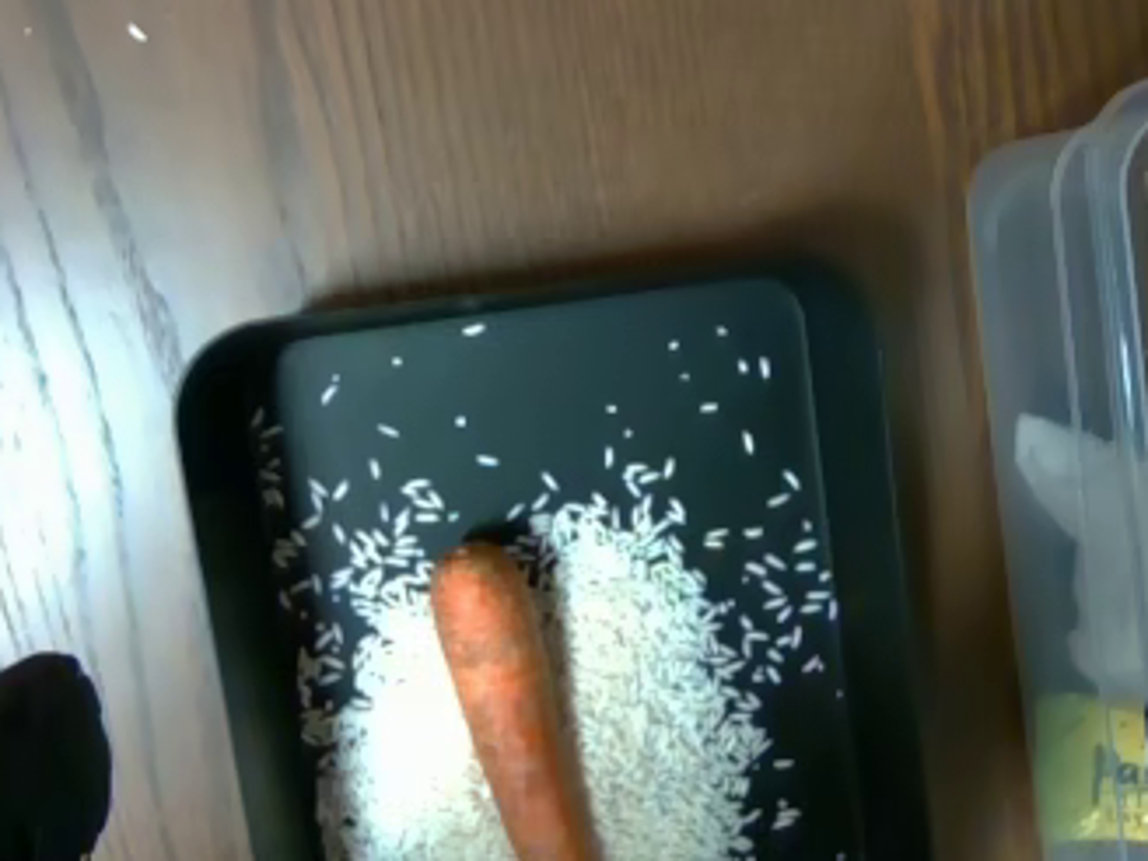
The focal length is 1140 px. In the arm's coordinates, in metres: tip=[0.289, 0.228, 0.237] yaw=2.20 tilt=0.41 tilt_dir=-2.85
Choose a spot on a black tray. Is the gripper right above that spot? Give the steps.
Black tray: pixel (239, 593)
Going straight down, the gripper lands at: (498, 362)
Gap right in the image ≈ -0.073 m
Gap up in the image ≈ -0.065 m
Image right, in the arm's axes = (cos(yaw), sin(yaw)) = (cos(2.20), sin(2.20)) = (-0.589, 0.808)
Image up, in the arm's axes = (-sin(yaw), cos(yaw)) = (-0.808, -0.589)
Move = gap right × image right + gap up × image up = -0.073 × (-0.589, 0.808) + (-0.065) × (-0.808, -0.589) = (0.096, -0.021) m
Target = tip + move = (0.289, 0.228) + (0.096, -0.021) = (0.385, 0.207) m
Length of the move = √(0.096² + (-0.021)²) = 0.098 m
Lined up (within 0.02 m)? 0.098 ≥ 0.02, so no
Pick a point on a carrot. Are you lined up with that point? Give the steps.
Carrot: pixel (512, 764)
Going straight down, the gripper lands at: (498, 362)
Gap right in the image ≈ 0.004 m
Gap up in the image ≈ -0.113 m
Image right, in the arm's axes = (cos(yaw), sin(yaw)) = (cos(2.20), sin(2.20)) = (-0.589, 0.808)
Image up, in the arm's axes = (-sin(yaw), cos(yaw)) = (-0.808, -0.589)
Move = gap right × image right + gap up × image up = 0.004 × (-0.589, 0.808) + (-0.113) × (-0.808, -0.589) = (0.089, 0.070) m
Target = tip + move = (0.289, 0.228) + (0.089, 0.070) = (0.378, 0.298) m
Length of the move = √(0.089² + 0.070²) = 0.113 m
Lined up (within 0.02 m)? 0.113 ≥ 0.02, so no
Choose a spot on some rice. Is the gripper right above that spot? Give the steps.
Rice: pixel (666, 624)
Going straight down, the gripper lands at: (498, 362)
Gap right in the image ≈ 0.052 m
Gap up in the image ≈ -0.081 m
Image right, in the arm's axes = (cos(yaw), sin(yaw)) = (cos(2.20), sin(2.20)) = (-0.589, 0.808)
Image up, in the arm's axes = (-sin(yaw), cos(yaw)) = (-0.808, -0.589)
Move = gap right × image right + gap up × image up = 0.052 × (-0.589, 0.808) + (-0.081) × (-0.808, -0.589) = (0.035, 0.090) m
Target = tip + move = (0.289, 0.228) + (0.035, 0.090) = (0.324, 0.318) m
Length of the move = √(0.035² + 0.090²) = 0.097 m
Lined up (within 0.02 m)? 0.097 ≥ 0.02, so no
